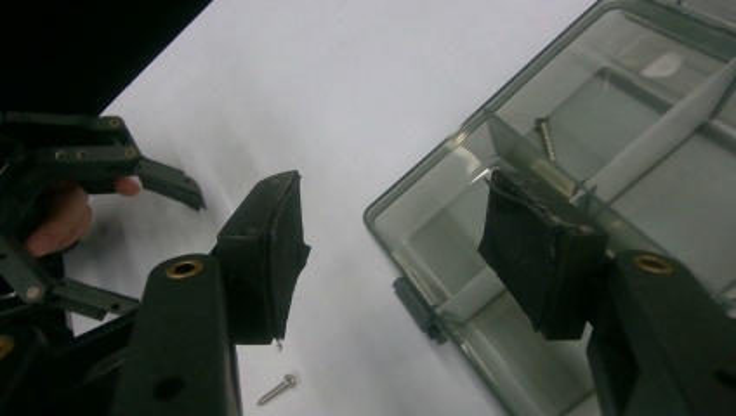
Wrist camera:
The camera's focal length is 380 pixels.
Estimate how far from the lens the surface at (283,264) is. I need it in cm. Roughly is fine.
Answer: 8 cm, roughly.
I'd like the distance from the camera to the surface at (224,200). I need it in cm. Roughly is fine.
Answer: 25 cm from the camera.
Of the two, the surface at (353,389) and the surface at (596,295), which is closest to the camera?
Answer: That would be the surface at (596,295).
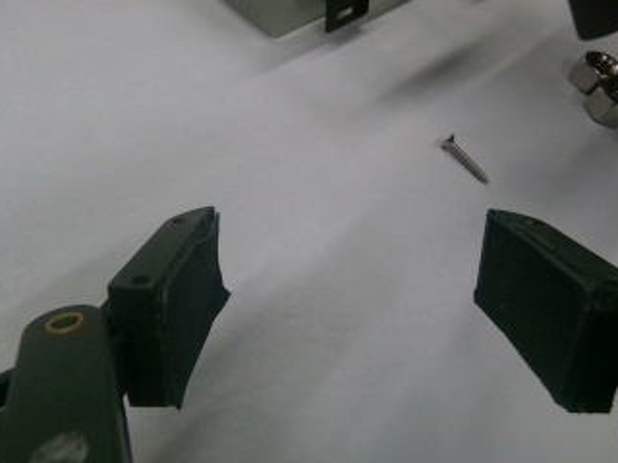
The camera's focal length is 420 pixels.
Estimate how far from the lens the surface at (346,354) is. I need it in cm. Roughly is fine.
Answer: 13 cm, roughly.
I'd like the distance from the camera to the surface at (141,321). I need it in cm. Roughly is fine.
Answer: 7 cm from the camera.
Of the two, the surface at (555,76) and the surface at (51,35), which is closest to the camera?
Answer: That would be the surface at (51,35).
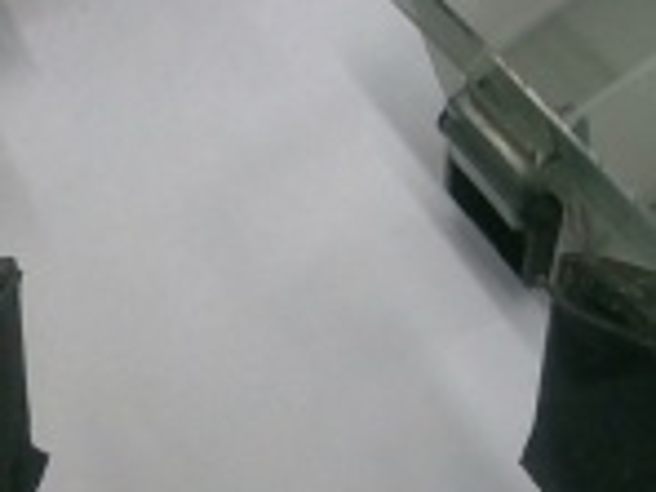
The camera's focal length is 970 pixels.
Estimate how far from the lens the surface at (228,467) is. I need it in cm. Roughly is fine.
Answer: 18 cm, roughly.
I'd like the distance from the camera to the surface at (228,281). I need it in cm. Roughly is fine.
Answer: 20 cm from the camera.
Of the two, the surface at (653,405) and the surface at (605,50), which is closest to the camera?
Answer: That would be the surface at (653,405).
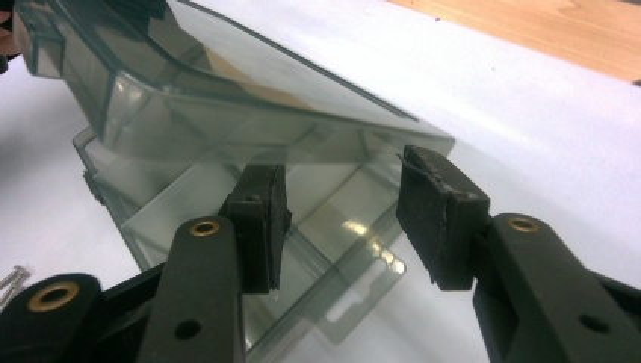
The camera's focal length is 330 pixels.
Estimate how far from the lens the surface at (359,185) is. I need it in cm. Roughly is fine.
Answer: 20 cm, roughly.
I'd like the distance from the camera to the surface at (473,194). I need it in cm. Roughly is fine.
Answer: 7 cm from the camera.
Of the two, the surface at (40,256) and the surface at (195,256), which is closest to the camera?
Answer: That would be the surface at (195,256).
